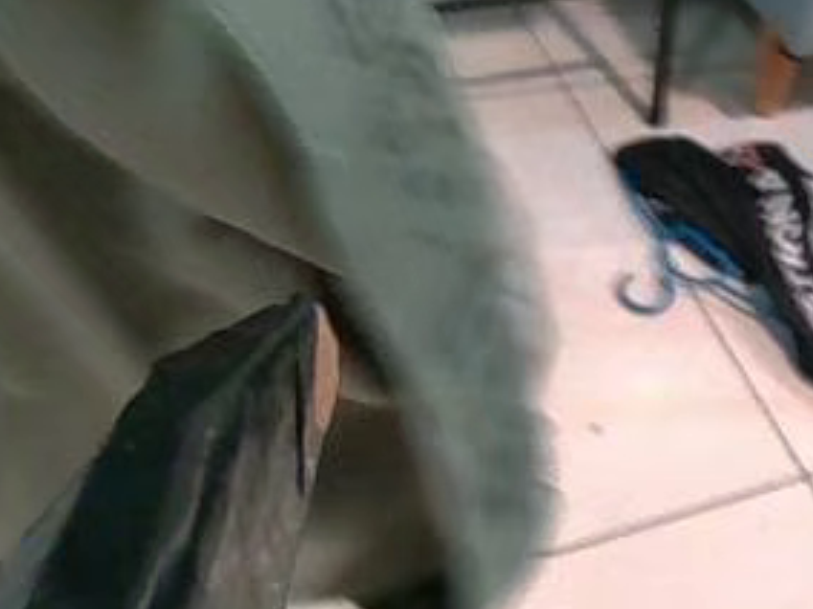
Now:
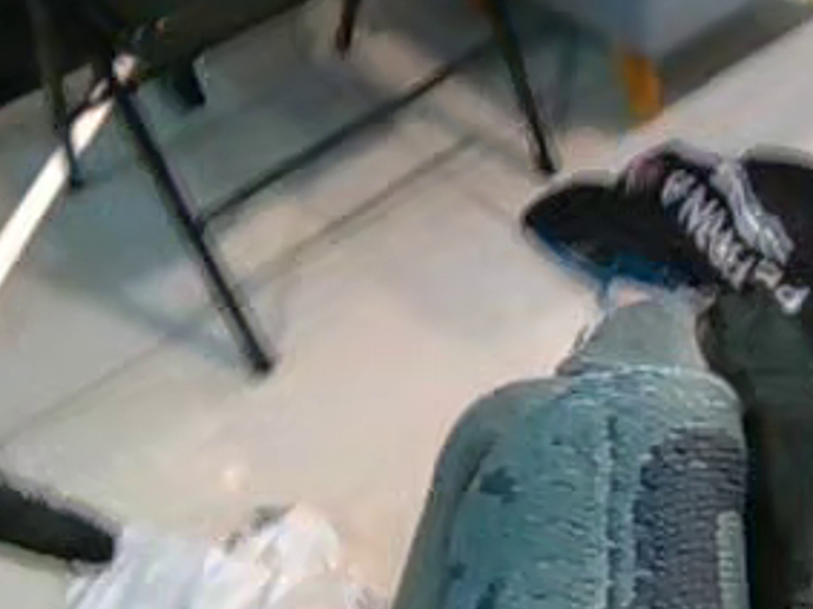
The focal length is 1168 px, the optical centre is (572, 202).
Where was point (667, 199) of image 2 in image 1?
[758, 190]
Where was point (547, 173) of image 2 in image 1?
[651, 124]
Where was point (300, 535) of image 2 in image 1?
hidden
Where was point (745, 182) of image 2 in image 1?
out of view
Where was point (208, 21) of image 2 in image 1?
out of view
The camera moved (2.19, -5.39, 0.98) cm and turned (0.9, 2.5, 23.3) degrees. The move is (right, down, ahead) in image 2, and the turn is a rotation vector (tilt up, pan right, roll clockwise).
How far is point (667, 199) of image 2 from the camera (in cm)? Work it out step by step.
Same point in image 1: (758, 190)
Lens distortion: small
With the camera's turn undone = (758, 190) rotated by (-0.9, -2.5, -23.3) degrees = (691, 146)
Shift in y = 146 - 199 = -53 px
Pixels from centre = 146 - 202 = -56 px
Depth = (focal length · move down - pixels from centre · move ahead) / shift = (1168 · (-5.39) - (-56) · 0.98) / (-53) = (-6295.52 - (-54.88)) / (-53) = -6240.64 / (-53) = 117.7 cm
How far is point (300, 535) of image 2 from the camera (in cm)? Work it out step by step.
Same point in image 1: hidden, so can't triangulate
Depth by eye ≈ 94.8 cm
